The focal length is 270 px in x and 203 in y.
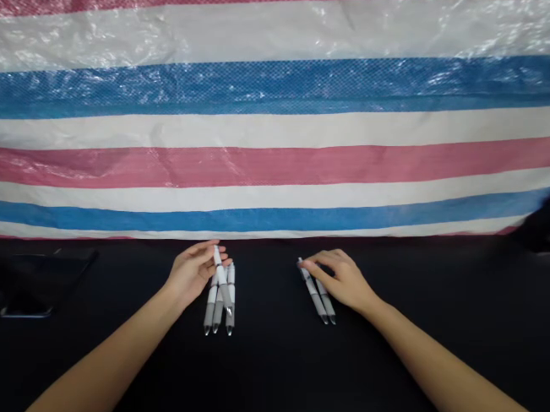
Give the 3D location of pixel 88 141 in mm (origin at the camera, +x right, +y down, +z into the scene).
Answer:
(-252, -116, 324)

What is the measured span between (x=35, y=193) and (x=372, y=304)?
525 mm

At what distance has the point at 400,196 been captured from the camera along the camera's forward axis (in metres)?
0.45

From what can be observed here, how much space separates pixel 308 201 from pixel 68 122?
365mm

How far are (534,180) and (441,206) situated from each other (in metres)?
0.16

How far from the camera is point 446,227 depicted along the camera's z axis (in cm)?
57.0

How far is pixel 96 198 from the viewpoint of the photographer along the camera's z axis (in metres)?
0.36

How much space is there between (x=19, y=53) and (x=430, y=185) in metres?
0.57

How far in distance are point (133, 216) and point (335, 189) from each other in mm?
325

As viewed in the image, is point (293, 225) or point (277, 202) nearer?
point (277, 202)

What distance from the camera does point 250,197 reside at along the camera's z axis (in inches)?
15.64

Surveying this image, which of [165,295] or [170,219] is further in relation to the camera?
[170,219]

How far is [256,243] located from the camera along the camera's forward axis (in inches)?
21.50

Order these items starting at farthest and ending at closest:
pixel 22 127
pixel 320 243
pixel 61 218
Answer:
1. pixel 320 243
2. pixel 61 218
3. pixel 22 127

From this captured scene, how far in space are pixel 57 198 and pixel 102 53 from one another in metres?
0.27

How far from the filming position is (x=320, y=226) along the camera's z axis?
0.47m

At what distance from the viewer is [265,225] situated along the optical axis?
0.46 metres

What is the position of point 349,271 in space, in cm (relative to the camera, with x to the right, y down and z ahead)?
(10.4, 12.4, 40.9)

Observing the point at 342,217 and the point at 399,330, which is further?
the point at 342,217

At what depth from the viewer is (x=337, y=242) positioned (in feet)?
1.89

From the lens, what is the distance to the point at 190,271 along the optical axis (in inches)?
14.98

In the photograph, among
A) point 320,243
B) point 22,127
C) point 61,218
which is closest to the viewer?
point 22,127

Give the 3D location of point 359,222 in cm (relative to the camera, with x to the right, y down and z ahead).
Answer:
(14.0, 3.6, 48.1)
